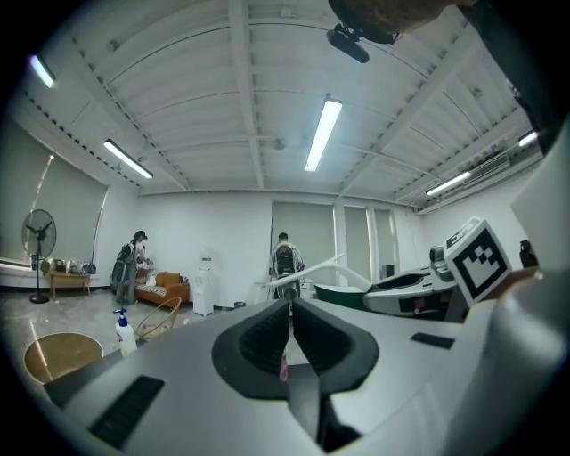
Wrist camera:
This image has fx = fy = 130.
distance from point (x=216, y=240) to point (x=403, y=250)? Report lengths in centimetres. Roughly 478.3 cm.
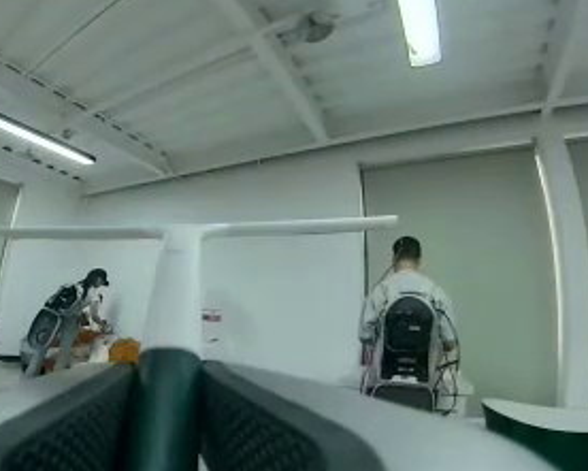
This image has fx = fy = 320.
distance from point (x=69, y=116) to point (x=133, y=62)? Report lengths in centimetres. Roughly 88.7 cm.
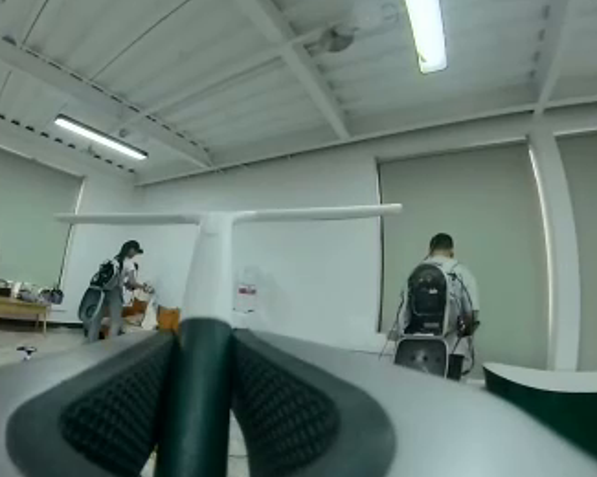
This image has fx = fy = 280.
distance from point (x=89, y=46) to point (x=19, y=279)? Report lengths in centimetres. Roughly 340.7 cm.
